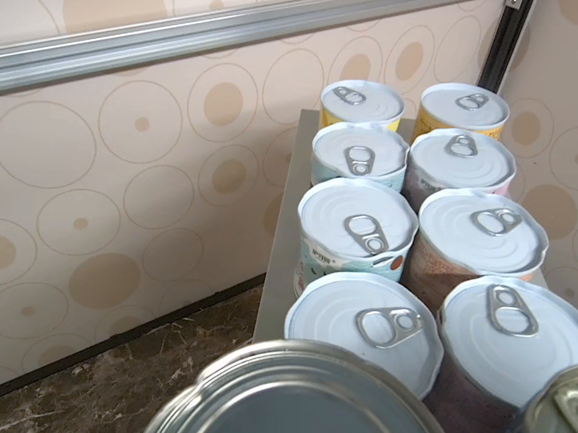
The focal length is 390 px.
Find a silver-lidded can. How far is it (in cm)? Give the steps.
Pixel: (355, 150)
Opposite edges: (311, 152), (406, 159)
Size in pixels = sqrt((406 - 311)**2 + (159 - 152)**2) = 95 px
Physical size ~ 7.1 cm
Distance = focal length * physical size / size in pixels = 390 * 7.1 / 95 = 29.1 cm
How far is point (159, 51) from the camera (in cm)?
43.0
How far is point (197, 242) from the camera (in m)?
0.670
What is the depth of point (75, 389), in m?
0.600
